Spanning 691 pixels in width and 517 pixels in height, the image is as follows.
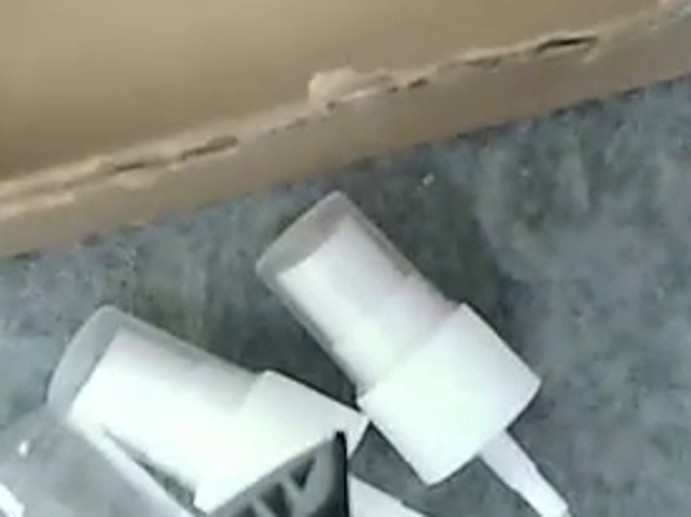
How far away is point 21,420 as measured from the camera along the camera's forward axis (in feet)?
0.554

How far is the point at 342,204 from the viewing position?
168mm

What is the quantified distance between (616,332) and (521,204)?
24 millimetres

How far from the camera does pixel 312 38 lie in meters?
0.173

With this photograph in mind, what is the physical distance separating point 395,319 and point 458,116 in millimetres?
29

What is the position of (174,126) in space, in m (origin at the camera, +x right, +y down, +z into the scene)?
(-0.025, -0.019, 0.173)

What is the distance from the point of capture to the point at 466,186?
0.172 metres

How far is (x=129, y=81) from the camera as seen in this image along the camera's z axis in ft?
0.570

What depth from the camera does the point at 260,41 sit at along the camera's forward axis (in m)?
0.174

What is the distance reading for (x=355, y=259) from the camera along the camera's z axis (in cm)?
16.2

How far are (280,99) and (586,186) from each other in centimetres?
4.8

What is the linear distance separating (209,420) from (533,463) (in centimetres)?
4.8

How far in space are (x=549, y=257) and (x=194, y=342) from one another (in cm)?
5.4

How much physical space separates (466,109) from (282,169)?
1.03 inches

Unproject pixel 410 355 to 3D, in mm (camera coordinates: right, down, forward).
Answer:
(9, 13, 157)

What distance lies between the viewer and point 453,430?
0.510 feet

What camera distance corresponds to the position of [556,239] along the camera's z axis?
0.559ft

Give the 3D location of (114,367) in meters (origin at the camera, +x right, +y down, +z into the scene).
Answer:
(-0.032, 0.016, 0.164)
